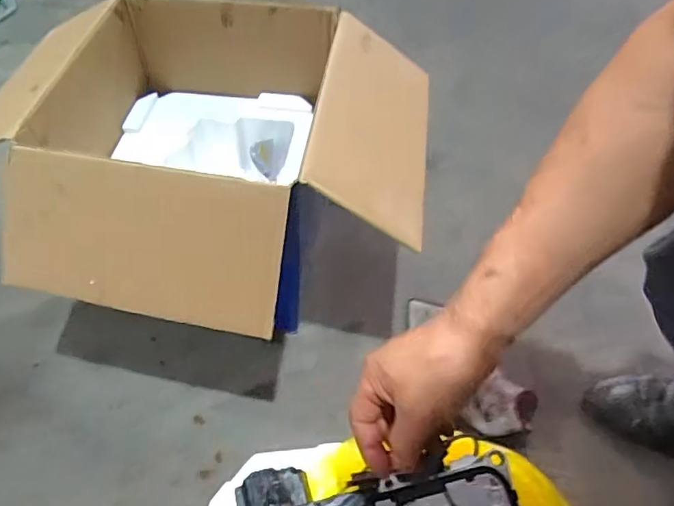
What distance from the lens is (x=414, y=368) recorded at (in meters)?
0.379

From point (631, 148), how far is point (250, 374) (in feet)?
1.975

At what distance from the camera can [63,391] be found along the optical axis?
30.33 inches

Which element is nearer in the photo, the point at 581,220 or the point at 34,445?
the point at 581,220

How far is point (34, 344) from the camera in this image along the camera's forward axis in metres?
0.804

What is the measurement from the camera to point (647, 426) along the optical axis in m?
0.780

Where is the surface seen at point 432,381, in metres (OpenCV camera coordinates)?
(0.060, 0.084, 0.373)

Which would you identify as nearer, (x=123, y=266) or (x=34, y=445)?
(x=123, y=266)

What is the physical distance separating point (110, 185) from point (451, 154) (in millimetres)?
743

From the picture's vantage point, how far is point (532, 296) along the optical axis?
38.0 cm

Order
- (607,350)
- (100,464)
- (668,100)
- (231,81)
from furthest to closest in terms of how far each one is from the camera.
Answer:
(231,81) > (607,350) > (100,464) > (668,100)

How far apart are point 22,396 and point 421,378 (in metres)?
0.675

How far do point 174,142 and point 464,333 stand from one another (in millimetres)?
725

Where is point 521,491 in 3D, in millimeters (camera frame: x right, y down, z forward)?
(166, 220, 543)

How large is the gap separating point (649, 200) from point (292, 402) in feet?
1.823

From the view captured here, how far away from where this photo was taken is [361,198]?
23.76 inches

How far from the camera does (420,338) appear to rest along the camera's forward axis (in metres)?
0.396

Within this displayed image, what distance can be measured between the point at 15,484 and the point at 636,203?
79.5cm

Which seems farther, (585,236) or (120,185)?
(120,185)

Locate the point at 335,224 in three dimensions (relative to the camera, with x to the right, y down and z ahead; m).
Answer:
(-0.007, -0.048, 0.841)

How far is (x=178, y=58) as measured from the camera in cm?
91.6

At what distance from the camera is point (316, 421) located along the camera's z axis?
0.782 meters

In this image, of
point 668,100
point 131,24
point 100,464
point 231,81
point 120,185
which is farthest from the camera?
point 231,81
